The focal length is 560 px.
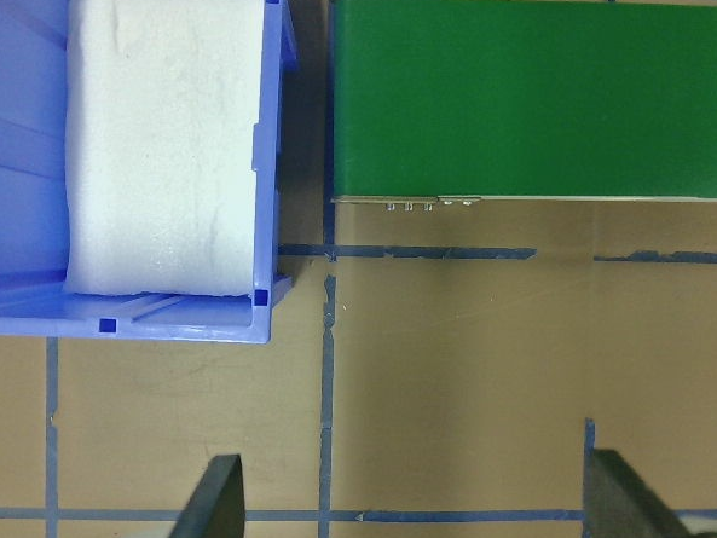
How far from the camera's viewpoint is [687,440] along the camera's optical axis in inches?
20.13

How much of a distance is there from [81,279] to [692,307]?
52.8cm

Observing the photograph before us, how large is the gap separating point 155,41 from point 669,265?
1.577 ft

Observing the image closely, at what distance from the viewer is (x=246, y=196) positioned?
0.45 meters

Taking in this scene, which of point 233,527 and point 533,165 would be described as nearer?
point 233,527

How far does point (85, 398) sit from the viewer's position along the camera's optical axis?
1.613ft

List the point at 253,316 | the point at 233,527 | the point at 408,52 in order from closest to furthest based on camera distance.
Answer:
the point at 233,527
the point at 253,316
the point at 408,52

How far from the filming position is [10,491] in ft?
1.62

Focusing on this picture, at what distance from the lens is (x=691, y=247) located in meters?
0.50

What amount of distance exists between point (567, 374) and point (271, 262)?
30.3 centimetres

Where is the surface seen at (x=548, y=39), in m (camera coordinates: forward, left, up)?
(0.418, -0.143, 0.173)

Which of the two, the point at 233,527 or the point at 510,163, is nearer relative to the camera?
the point at 233,527

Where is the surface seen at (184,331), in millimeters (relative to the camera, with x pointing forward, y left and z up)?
(350, 108, -39)

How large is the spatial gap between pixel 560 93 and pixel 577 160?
2.04 inches

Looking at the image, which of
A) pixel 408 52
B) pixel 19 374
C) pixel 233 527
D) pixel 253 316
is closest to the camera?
pixel 233 527

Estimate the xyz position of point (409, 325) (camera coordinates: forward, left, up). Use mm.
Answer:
(497, -45, -50)

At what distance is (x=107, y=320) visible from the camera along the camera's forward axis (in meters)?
0.35

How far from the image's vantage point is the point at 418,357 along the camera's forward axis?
49.9 centimetres

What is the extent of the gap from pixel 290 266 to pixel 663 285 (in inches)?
13.21

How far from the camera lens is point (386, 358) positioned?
0.50 metres

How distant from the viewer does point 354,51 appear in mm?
415

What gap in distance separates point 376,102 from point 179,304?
0.21 meters
